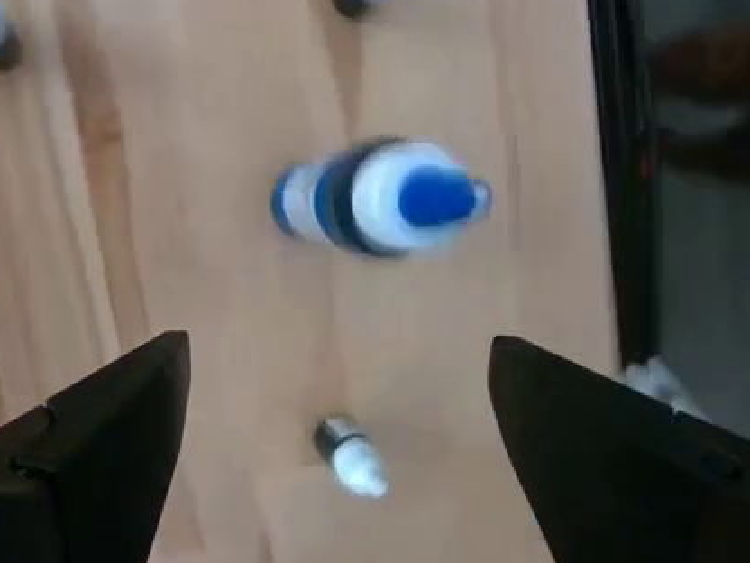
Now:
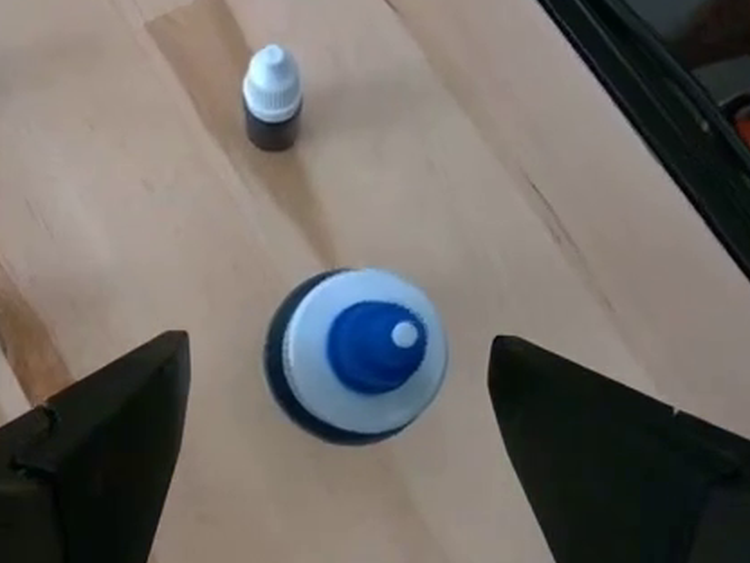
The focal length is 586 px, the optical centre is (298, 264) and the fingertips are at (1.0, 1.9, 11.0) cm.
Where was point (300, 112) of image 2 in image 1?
out of view
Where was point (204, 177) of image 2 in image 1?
[284, 14]
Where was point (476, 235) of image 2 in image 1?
[459, 139]
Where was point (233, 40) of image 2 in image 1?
out of view
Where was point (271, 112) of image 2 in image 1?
out of view
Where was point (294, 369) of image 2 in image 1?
[366, 198]
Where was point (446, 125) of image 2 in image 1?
[474, 57]
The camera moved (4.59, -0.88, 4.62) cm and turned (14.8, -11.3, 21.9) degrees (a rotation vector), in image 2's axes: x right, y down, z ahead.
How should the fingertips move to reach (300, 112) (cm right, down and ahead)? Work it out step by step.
Match in image 1: out of view, so can't triangulate
Depth ≈ 18.8 cm
Right of the camera = (x - centre x) * depth / focal length = (300 - 298) * 18.8 / 586 = 0.1 cm
Down from the camera = (y - centre y) * depth / focal length = (112 - 264) * 18.8 / 586 = -4.9 cm
Offset = (right, down, depth) - fingertips = (0.1, -4.9, 18.8) - (1.0, 1.9, 11.0) = (-0.9, -6.8, 7.8) cm
If I closed now, would that point be between the fingertips? no
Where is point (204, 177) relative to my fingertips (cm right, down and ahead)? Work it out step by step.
Match in image 1: (284, 14)
Lens distortion: small
With the camera's turn undone = (284, 14) rotated by (-14.8, 11.3, -21.9) degrees = (336, 175)
Shift in x = 336 - 204 = 132 px
Pixels from centre = 336 - 298 = 38 px
Depth = (focal length * move right - pixels from centre * move ahead) / shift = (586 * 4.59 - 38 * 4.62) / 132 = (2689.74 - 175.56) / 132 = 2514.18 / 132 = 19.0 cm
Right of the camera = (x - centre x) * depth / focal length = (204 - 298) * 19.0 / 586 = -3.0 cm
Down from the camera = (y - centre y) * depth / focal length = (177 - 264) * 19.0 / 586 = -2.8 cm
Offset = (right, down, depth) - fingertips = (-3.0, -2.8, 19.0) - (1.0, 1.9, 11.0) = (-4.0, -4.7, 8.0) cm
If I closed now, would that point be between the fingertips? no
